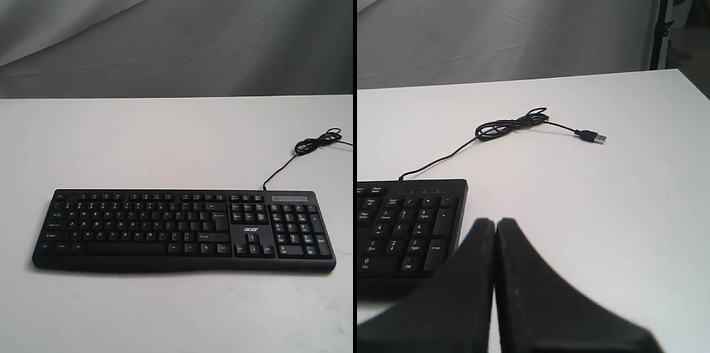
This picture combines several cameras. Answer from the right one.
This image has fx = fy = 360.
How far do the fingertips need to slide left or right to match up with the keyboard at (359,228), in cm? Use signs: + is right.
-12.5
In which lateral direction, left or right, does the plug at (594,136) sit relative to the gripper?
right
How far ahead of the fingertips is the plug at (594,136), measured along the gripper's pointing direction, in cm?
35.7
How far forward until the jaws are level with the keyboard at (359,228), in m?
0.207
